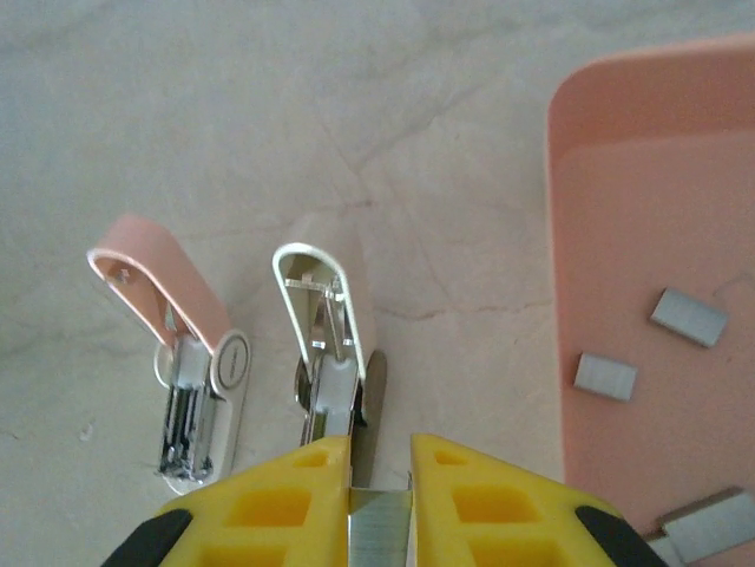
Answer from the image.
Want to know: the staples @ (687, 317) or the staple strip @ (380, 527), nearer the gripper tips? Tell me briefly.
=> It's the staple strip that's closer.
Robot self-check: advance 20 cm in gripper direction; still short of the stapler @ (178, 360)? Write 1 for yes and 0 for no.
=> 0
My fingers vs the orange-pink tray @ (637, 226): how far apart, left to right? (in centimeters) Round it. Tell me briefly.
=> 10 cm to the right, approximately.
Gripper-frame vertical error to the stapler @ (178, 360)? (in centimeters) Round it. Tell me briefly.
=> Go 3 cm down.
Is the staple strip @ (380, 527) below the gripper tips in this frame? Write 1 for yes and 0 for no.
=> 1.
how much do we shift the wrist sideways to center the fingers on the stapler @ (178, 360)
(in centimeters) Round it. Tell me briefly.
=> Maybe 8 cm to the left.
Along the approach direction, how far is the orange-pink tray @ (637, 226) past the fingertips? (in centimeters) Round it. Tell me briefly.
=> About 9 cm.
